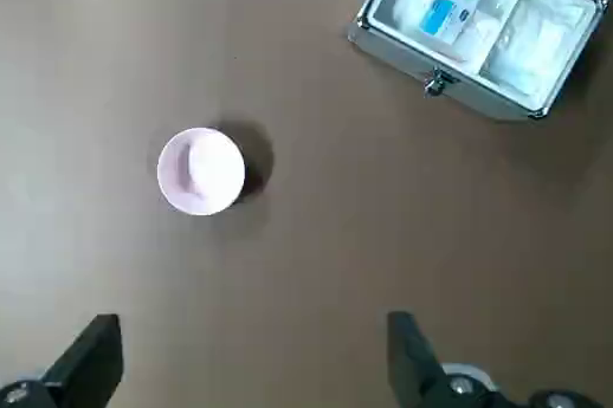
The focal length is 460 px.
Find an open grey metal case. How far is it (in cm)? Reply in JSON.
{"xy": [498, 13], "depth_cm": 54.3}
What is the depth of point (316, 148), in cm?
65.9
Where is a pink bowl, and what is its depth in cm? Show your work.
Position in the image: (202, 172)
Opposite edges: (201, 128), (201, 215)
Size in pixels = 215 - 128 = 87 px
Actual size ~ 12.1 cm
Distance = focal length * actual size / size in pixels = 460 * 12.1 / 87 = 64.0 cm
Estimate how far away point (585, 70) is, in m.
0.641
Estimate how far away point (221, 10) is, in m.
0.651
